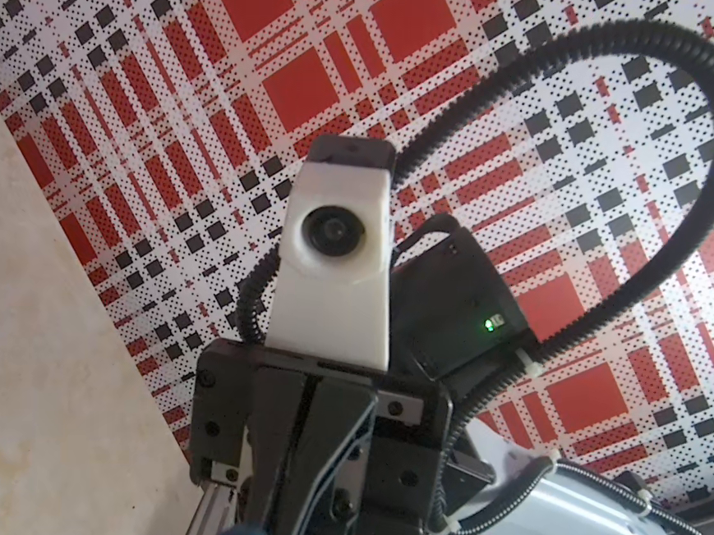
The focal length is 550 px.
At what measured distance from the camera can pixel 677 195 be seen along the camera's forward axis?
2.416 feet

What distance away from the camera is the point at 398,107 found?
2.311 feet

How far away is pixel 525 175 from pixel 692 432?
14.08 inches

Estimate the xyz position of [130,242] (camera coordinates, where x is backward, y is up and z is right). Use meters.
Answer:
(-0.714, 0.034, -0.309)

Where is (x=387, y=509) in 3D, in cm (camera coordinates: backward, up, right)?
(-22.3, -9.0, 1.0)

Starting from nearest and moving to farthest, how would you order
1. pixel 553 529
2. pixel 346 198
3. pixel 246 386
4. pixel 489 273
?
pixel 346 198, pixel 246 386, pixel 489 273, pixel 553 529

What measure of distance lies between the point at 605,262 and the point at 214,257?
463mm

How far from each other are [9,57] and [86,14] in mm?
122

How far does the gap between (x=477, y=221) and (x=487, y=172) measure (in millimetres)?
54

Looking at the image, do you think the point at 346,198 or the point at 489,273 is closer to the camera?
the point at 346,198

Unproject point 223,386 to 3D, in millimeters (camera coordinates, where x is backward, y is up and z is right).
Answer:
(-219, -46, -55)

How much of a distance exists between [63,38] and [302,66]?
1.019 ft

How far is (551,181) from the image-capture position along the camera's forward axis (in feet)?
2.385

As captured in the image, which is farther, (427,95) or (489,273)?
(427,95)

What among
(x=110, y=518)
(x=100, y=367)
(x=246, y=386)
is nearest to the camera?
(x=246, y=386)

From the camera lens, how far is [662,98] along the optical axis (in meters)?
0.718

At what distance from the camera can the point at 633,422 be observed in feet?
2.560

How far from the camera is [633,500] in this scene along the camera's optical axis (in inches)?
17.40

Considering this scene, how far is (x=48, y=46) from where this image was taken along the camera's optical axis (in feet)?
2.194

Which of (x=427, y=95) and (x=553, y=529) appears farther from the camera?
(x=427, y=95)

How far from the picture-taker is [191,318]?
735mm

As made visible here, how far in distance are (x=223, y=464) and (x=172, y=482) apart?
46.6cm

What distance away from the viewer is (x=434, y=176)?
0.720 m
